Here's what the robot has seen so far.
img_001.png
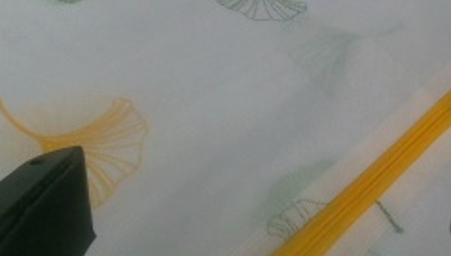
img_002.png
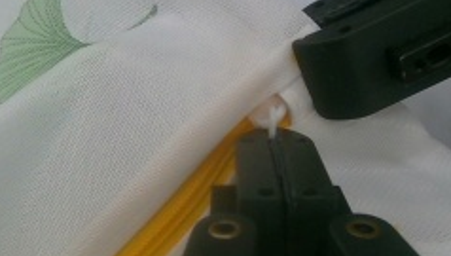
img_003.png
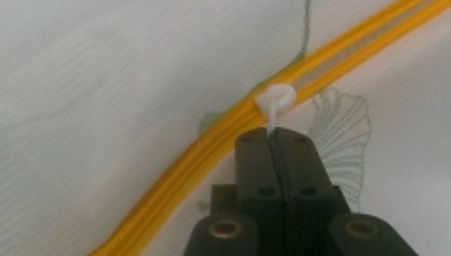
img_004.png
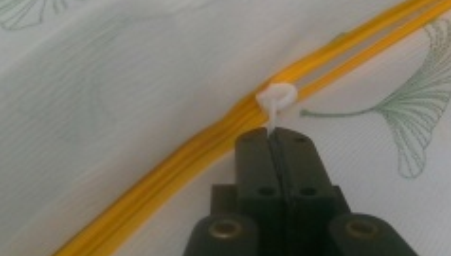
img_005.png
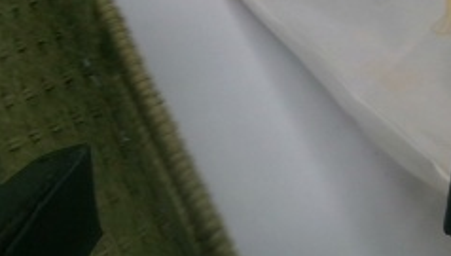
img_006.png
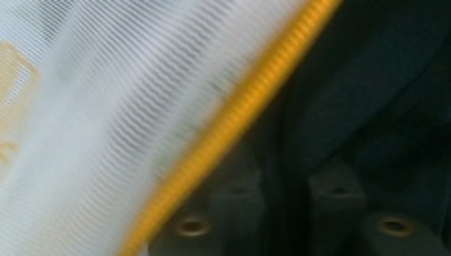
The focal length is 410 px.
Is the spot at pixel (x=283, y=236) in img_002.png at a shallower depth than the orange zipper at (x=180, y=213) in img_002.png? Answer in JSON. {"answer": true}
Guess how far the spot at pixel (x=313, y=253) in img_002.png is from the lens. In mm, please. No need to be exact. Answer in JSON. {"answer_mm": 77}
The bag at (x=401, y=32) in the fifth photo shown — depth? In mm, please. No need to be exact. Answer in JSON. {"answer_mm": 316}
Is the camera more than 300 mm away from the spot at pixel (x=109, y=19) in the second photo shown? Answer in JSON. {"answer": false}
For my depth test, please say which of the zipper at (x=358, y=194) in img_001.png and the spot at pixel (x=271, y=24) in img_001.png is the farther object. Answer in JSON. {"answer": "spot at pixel (x=271, y=24) in img_001.png"}
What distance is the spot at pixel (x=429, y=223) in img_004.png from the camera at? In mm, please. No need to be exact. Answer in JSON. {"answer_mm": 139}
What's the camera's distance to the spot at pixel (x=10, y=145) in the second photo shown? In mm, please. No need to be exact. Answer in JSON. {"answer_mm": 129}
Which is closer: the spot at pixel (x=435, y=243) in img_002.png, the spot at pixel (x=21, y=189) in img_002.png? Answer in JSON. {"answer": "spot at pixel (x=21, y=189) in img_002.png"}
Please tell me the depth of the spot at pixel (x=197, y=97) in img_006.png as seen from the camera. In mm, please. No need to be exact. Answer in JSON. {"answer_mm": 75}
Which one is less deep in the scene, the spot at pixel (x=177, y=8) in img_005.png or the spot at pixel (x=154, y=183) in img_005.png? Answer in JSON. {"answer": "spot at pixel (x=154, y=183) in img_005.png"}
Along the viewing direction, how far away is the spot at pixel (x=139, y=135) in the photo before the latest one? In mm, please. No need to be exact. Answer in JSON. {"answer_mm": 213}
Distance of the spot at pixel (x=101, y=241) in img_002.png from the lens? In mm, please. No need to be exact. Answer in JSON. {"answer_mm": 111}
